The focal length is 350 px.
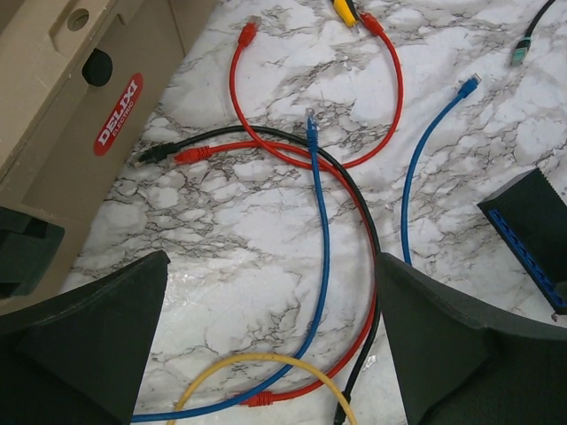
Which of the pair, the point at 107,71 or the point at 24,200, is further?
the point at 107,71

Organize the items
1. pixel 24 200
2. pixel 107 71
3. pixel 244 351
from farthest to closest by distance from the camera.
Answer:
pixel 244 351
pixel 107 71
pixel 24 200

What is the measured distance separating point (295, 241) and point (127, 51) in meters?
0.218

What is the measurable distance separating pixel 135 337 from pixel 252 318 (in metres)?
0.224

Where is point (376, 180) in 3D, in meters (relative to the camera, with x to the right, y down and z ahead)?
(0.097, -0.039, 0.372)

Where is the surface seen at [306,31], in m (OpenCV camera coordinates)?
(0.023, -0.215, 0.399)

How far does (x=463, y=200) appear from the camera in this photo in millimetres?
376

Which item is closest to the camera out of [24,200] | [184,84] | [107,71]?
[24,200]

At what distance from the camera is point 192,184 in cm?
35.3

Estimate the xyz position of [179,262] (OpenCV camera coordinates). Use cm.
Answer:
(-10.4, 4.4, 33.7)

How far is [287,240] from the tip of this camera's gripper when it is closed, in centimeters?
20.2

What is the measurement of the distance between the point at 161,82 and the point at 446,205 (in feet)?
1.054

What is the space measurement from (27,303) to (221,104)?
25.2 centimetres

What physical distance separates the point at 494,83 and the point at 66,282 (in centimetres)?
51.3

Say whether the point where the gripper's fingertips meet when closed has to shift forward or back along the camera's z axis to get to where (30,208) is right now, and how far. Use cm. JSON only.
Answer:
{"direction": "forward", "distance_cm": 4.6}

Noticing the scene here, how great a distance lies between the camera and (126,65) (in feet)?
0.875

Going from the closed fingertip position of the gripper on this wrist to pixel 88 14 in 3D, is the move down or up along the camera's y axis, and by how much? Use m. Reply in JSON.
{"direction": "up", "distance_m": 0.127}

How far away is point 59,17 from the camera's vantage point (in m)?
0.176

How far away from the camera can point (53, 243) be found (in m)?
0.229

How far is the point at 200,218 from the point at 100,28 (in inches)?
7.52

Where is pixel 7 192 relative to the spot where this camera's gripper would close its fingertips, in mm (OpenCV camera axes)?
(-134, -31, 24)

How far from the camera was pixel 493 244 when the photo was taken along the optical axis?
1.212 feet

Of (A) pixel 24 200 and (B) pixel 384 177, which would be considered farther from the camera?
(B) pixel 384 177

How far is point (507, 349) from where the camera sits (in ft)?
0.201

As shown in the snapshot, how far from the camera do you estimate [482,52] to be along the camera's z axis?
0.416m

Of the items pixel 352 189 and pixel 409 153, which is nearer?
pixel 352 189

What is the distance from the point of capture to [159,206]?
1.134 feet
